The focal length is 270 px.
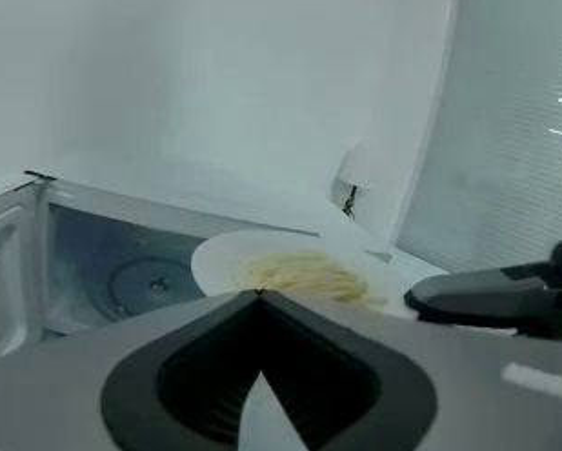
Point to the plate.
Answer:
(219,262)

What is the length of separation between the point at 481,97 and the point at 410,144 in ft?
1.137

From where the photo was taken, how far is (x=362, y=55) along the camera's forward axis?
3.079 feet

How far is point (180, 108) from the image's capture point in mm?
587

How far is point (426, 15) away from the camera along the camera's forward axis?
912 millimetres

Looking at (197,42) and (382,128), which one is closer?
(197,42)

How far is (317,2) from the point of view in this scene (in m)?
0.692

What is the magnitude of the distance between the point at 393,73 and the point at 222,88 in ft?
2.831

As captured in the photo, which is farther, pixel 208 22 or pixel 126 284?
pixel 208 22

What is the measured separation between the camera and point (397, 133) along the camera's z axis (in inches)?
43.50

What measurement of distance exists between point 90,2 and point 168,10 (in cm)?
17.0

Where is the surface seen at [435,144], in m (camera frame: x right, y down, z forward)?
(0.646, -0.311, 1.023)

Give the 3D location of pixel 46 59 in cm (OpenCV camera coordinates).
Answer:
(-43.2, -28.1, 33.9)

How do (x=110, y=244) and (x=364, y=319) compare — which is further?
(x=110, y=244)

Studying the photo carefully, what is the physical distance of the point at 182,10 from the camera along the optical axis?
1.526 ft

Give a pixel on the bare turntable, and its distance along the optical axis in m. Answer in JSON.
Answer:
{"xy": [133, 284], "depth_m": 0.445}

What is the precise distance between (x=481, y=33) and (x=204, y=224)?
1.266 metres

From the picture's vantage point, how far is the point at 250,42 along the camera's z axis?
622 millimetres

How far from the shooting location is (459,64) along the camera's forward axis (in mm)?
891
